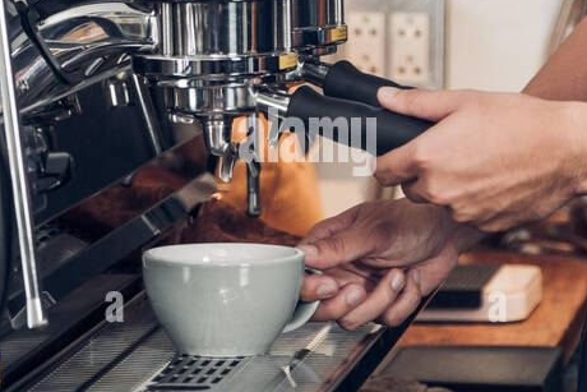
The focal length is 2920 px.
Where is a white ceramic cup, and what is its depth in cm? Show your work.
Location: (226, 295)
Endpoints: (147, 291), (317, 300)
Span in the image = sqrt((317 - 147)^2 + (300 - 291)^2) = 170 px
Physical span: about 10.1 cm
Distance from the camera = focal length * physical span / span in the image = 2920 * 10.1 / 170 = 173.5 cm
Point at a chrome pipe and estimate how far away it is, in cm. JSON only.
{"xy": [13, 134], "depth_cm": 158.2}
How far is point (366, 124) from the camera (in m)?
1.740
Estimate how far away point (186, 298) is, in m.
1.739
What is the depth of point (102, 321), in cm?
187.0
